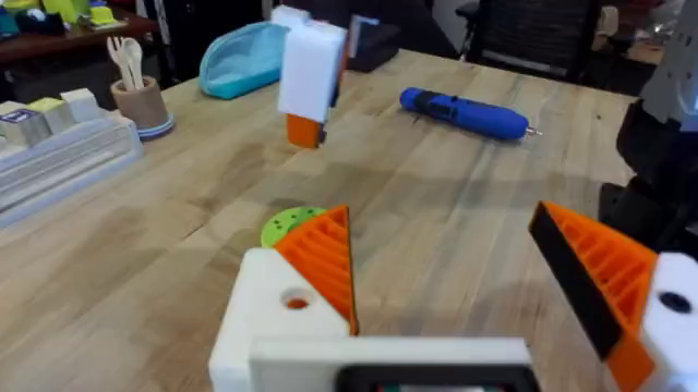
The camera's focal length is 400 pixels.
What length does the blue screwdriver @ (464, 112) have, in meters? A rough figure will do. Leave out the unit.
0.23
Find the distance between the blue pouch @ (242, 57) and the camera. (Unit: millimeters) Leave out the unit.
686
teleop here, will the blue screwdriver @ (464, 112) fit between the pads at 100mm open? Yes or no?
yes
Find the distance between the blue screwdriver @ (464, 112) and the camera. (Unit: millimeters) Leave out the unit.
612
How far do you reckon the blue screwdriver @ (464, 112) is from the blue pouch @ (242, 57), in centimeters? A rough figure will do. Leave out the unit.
38
